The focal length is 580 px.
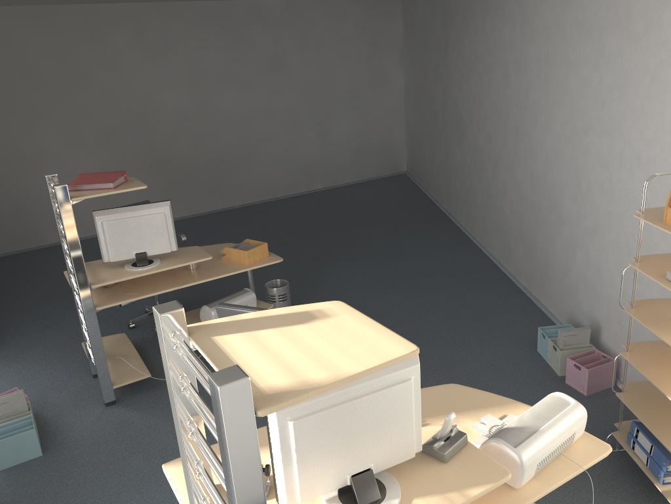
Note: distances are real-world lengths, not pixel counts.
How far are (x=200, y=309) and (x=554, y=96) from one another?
3.27 m

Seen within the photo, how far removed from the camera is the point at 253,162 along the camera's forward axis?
9085 millimetres

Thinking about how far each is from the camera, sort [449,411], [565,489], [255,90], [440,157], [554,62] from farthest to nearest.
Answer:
[255,90] > [440,157] > [554,62] > [565,489] > [449,411]

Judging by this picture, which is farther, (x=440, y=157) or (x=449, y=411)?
(x=440, y=157)

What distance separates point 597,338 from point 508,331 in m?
0.71

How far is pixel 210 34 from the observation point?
8.26 metres

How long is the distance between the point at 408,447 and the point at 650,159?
94.8 inches

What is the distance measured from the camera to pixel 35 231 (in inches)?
303

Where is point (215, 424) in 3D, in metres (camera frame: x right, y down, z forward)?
(-0.28, 0.40, 1.34)

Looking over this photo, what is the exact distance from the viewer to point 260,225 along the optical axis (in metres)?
8.07

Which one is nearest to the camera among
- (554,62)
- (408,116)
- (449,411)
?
(449,411)

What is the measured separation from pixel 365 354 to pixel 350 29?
28.8ft

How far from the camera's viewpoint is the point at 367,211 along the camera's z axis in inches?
329

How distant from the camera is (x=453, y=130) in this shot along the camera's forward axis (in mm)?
7330

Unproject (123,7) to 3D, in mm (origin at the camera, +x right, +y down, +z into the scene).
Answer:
(-2772, -3192, 7598)

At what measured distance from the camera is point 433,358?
4344 millimetres

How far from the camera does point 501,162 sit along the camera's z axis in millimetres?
5707

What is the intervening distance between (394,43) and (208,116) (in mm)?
3539

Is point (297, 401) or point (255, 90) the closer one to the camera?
point (297, 401)

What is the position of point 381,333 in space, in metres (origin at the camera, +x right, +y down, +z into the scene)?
(0.13, 0.23, 1.62)

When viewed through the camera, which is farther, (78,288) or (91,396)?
(91,396)

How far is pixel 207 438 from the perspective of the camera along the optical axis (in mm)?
3629

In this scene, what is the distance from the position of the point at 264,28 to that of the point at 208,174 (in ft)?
7.61
